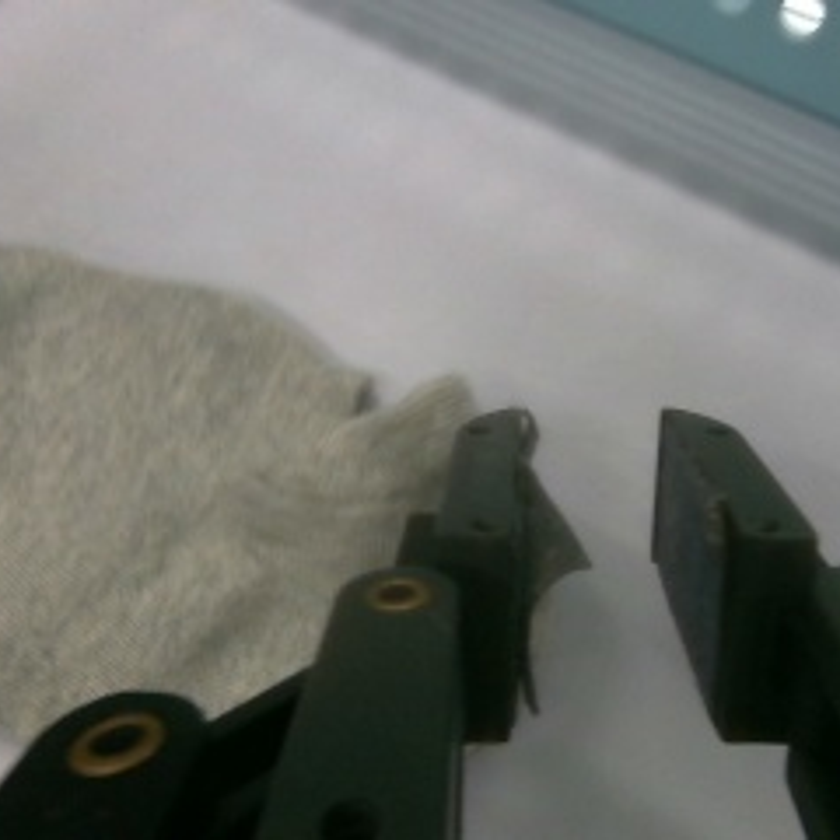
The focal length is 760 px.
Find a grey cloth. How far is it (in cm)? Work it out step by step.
Location: (96, 481)
Endpoints: (8, 726), (157, 281)
Size in the image = √((157 - 8)² + (726 - 281)²) = 469 px
True size ≈ 8.6 cm
Depth = focal length · true size / size in the image = 760 · 8.6 / 469 = 13.9 cm
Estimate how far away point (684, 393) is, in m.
0.144
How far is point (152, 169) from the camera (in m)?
0.169
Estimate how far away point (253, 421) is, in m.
0.144
